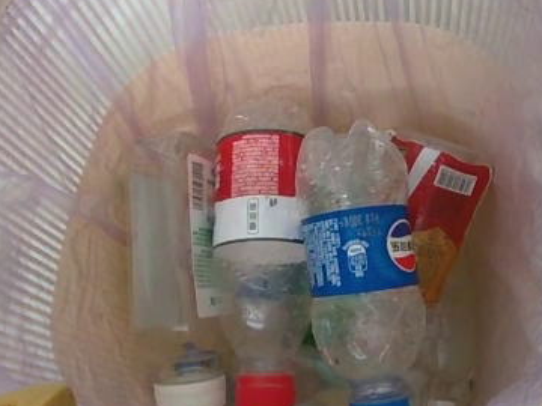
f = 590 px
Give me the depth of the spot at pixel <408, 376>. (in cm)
29.8 cm.
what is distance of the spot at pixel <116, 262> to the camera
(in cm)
33.7 cm.
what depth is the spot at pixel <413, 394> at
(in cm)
30.6 cm.
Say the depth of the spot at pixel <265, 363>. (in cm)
32.6 cm.
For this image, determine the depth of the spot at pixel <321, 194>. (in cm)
30.1 cm.
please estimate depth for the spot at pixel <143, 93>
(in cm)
34.7 cm.
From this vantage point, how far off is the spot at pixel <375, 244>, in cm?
28.4 cm.
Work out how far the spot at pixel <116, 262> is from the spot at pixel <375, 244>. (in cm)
14.7 cm.
